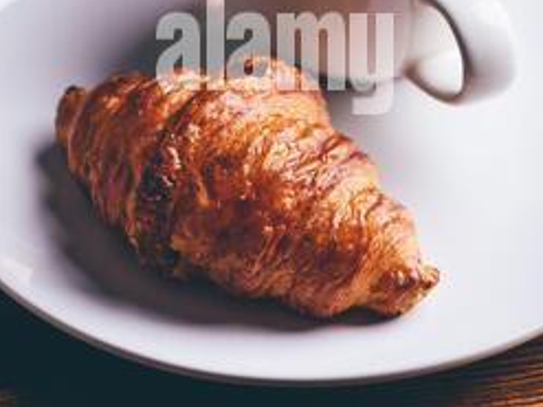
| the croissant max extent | 9.5 cm |
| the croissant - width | 5.2 cm |
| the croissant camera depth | 49.2 cm |
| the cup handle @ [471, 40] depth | 50.4 cm |
